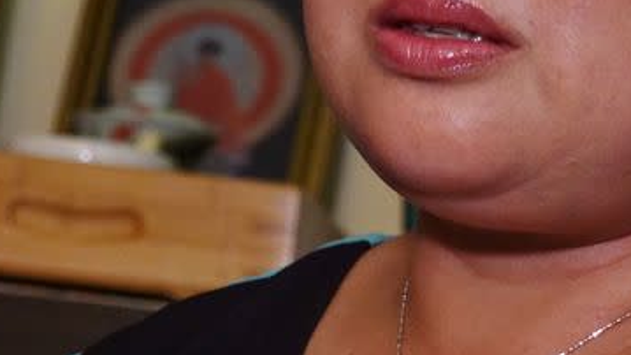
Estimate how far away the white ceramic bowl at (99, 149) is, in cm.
208.0
